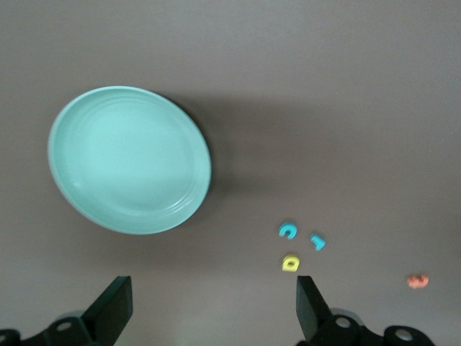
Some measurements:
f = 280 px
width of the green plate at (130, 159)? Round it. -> Somewhere near 20 centimetres.
